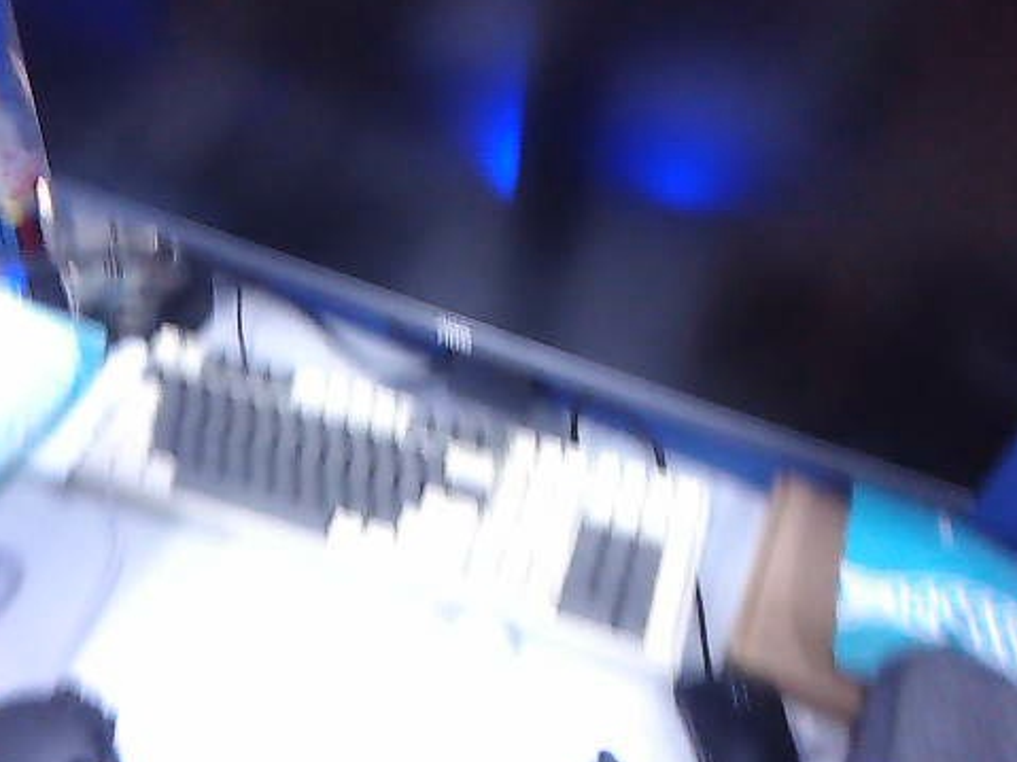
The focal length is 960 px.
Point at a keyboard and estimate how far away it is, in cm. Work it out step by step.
Pixel: (493, 512)
Opposite edges: (128, 390), (695, 575)
Size in the image = √((695 − 128)² + (575 − 390)²) = 596 px
Actual size ≈ 43.1 cm
Depth = focal length × actual size ÷ size in the image = 960 × 43.1 ÷ 596 = 69.4 cm
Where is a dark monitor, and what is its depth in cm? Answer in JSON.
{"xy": [748, 141], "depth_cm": 45.3}
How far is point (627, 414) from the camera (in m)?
0.773
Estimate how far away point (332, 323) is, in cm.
85.6
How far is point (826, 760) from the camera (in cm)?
56.9
